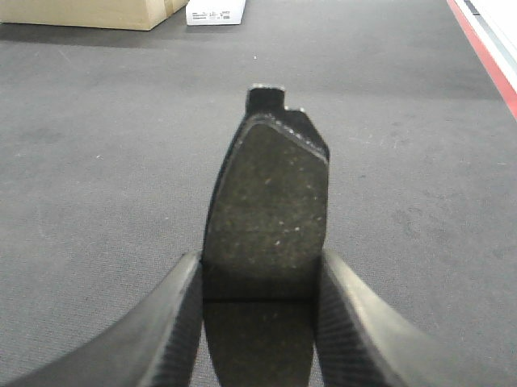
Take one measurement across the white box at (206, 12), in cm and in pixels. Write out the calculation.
True size ≈ 14.4 cm
Edge pixels: (186, 12), (242, 12)
Apparent size = 242 - 186 = 56 px
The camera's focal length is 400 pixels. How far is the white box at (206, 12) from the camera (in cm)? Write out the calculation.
Distance from the camera = focal length × true size / apparent size = 400 × 14.4 / 56 = 102.9 cm
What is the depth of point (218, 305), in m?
0.12
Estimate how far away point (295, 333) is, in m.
0.12
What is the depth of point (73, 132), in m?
0.64
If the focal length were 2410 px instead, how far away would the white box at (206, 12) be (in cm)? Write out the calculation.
Distance from the camera = focal length × true size / apparent size = 2410 × 14.4 / 56 = 619.7 cm
